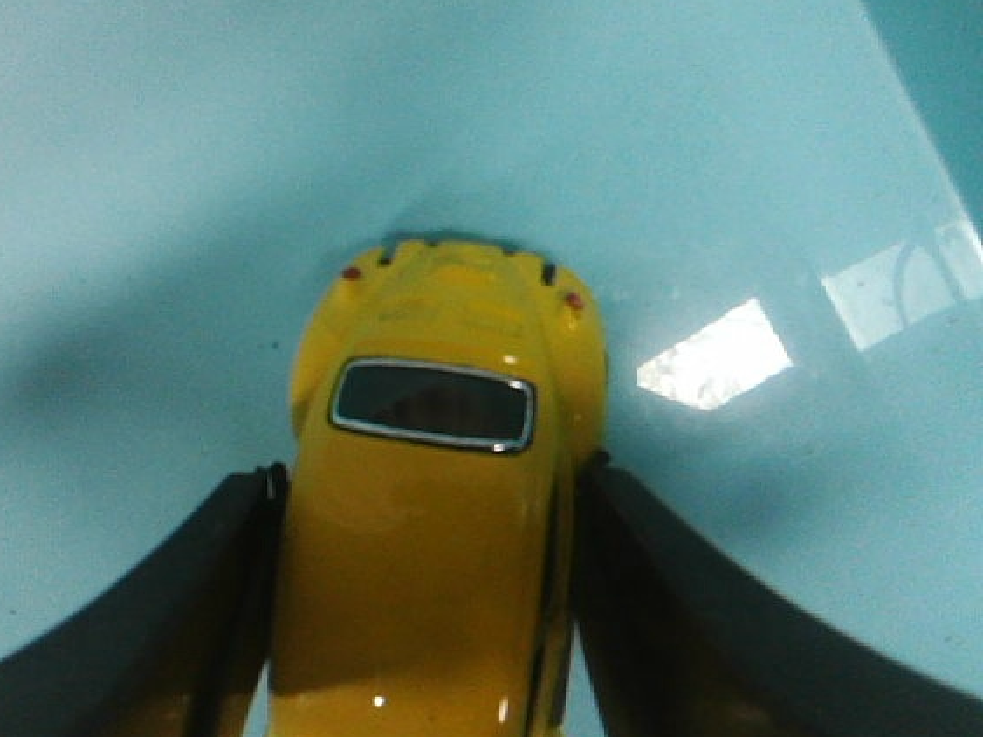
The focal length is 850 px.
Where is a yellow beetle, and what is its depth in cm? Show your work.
Location: (449, 378)
Edges: (288, 508), (571, 533)
Span in the image = √((571 − 288)² + (533 − 508)²) = 284 px
Actual span ≈ 3.9 cm
Depth = focal length × actual span / span in the image = 850 × 3.9 / 284 = 11.7 cm
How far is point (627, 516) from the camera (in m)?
0.10
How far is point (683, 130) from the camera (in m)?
0.14
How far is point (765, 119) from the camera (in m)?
0.14
